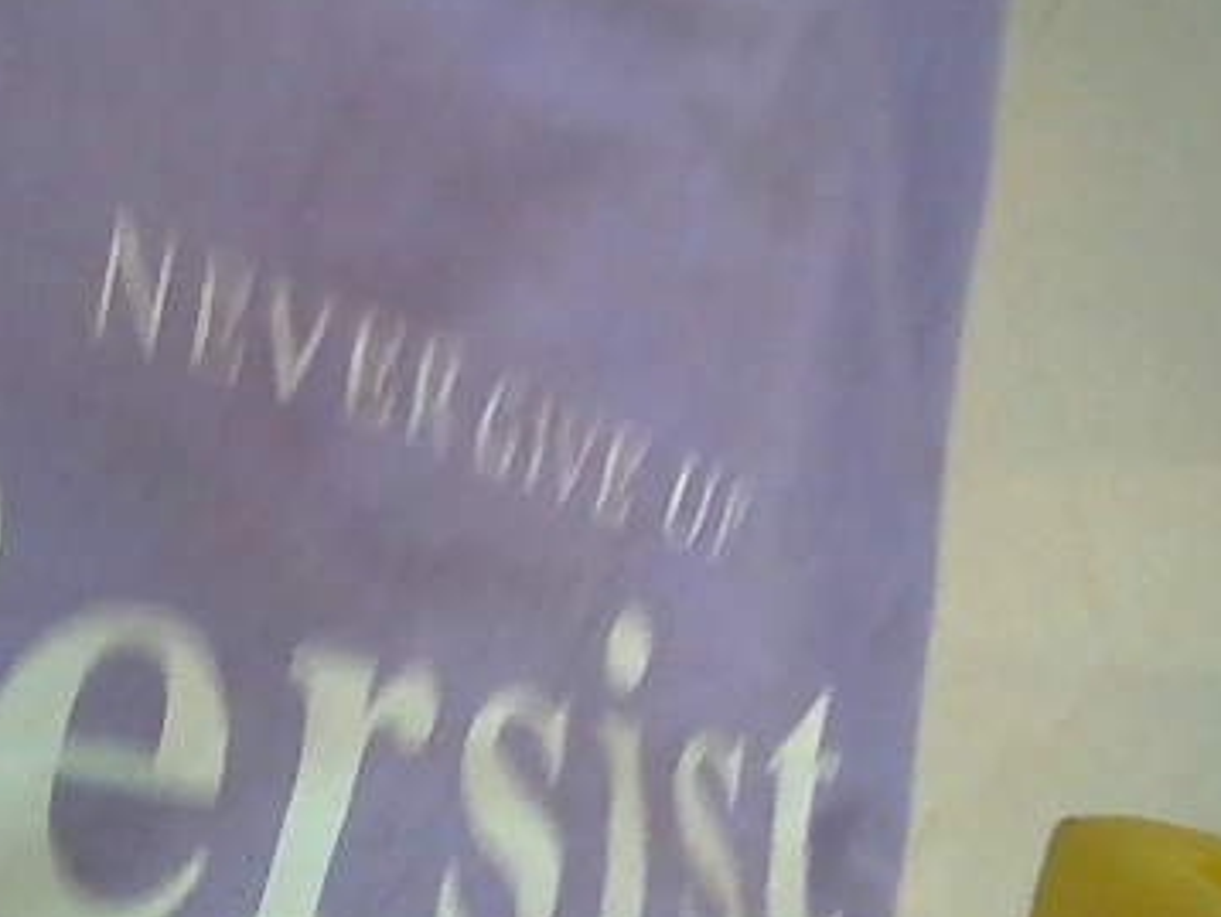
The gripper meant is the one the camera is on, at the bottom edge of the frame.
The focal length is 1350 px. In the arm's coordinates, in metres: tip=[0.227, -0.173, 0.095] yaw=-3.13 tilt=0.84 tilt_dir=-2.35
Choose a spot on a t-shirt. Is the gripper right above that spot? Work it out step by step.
T-shirt: pixel (165, 189)
Where the gripper would land: (51, 757)
Offset right in the picture ≈ 0.014 m
Offset up in the picture ≈ 0.068 m
Picture right, in the arm's axes = (cos(yaw), sin(yaw)) = (cos(-3.13), sin(-3.13)) = (-1.000, -0.012)
Picture up, in the arm's axes = (-sin(yaw), cos(yaw)) = (0.012, -1.000)
Move = offset right × picture right + offset up × picture up = 0.014 × (-1.000, -0.012) + 0.068 × (0.012, -1.000) = (-0.013, -0.068) m
New position = tip + move = (0.227, -0.173) + (-0.013, -0.068) = (0.214, -0.241) m
Distance to move = √((-0.013)² + (-0.068)²) = 0.069 m
Lined up (within 0.02 m)? 0.069 ≥ 0.02, so no
